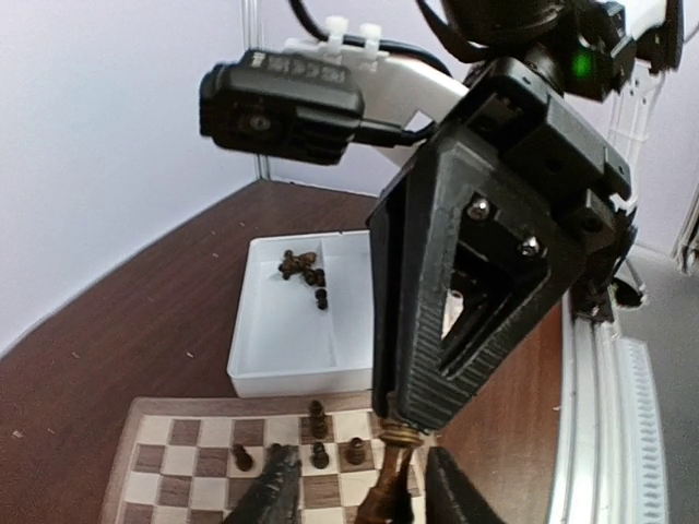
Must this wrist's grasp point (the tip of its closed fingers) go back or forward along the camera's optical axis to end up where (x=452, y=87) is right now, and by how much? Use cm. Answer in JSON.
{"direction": "forward", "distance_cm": 2.3}

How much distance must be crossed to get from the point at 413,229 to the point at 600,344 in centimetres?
43.3

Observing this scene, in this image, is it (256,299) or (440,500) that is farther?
(256,299)

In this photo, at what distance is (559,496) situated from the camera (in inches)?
10.00

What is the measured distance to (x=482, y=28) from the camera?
13.0 cm

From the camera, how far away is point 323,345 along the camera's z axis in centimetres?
41.5

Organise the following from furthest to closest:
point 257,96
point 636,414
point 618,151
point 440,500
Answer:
point 618,151 → point 636,414 → point 257,96 → point 440,500

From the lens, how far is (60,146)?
0.427 m

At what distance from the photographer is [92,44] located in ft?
1.353

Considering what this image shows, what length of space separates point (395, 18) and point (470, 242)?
0.689 metres

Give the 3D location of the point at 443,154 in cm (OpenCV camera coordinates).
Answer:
(2.4, -3.4, 10.0)

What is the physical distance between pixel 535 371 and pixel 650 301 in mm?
292

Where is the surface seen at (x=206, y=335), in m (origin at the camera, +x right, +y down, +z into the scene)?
(-0.191, 0.077, 0.429)

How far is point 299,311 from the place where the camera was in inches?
18.24

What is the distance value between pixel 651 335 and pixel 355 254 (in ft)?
1.535

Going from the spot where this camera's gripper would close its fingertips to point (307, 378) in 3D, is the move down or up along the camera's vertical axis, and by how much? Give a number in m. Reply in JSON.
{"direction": "down", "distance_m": 0.045}

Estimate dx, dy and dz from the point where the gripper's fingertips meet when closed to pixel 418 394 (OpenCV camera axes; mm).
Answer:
(15, -21, 1)

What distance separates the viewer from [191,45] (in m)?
0.601

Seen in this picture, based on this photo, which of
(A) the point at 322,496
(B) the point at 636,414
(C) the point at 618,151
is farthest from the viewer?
(C) the point at 618,151

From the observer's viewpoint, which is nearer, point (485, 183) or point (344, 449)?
point (485, 183)

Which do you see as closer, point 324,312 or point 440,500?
point 440,500

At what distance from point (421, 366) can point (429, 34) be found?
0.702 m

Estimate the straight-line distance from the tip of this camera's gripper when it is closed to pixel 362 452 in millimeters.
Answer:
202

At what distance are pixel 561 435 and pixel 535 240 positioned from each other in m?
0.302

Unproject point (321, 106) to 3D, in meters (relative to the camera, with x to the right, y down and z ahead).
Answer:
(-0.012, -0.052, 0.106)

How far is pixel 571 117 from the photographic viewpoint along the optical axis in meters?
0.095

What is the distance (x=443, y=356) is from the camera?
0.111 m
